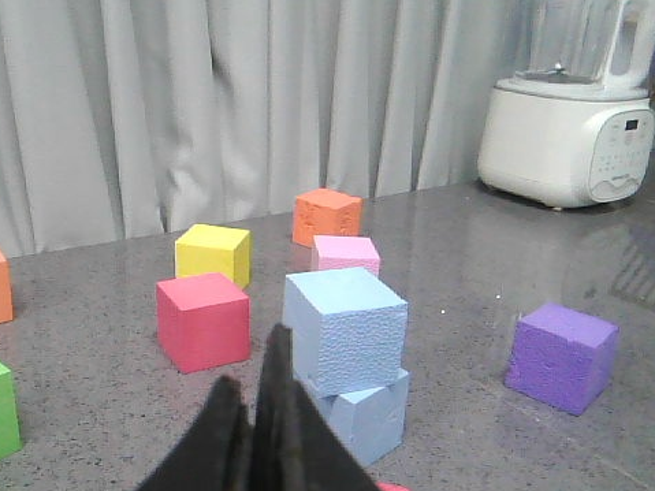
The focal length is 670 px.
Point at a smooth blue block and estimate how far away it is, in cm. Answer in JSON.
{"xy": [343, 317], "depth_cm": 40.7}
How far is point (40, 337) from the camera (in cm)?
60.6
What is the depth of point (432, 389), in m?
0.549
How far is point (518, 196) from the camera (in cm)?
108.7
